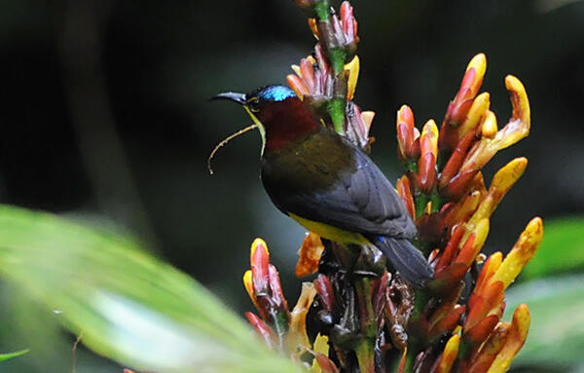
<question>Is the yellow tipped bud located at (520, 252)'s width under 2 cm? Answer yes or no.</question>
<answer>Yes</answer>
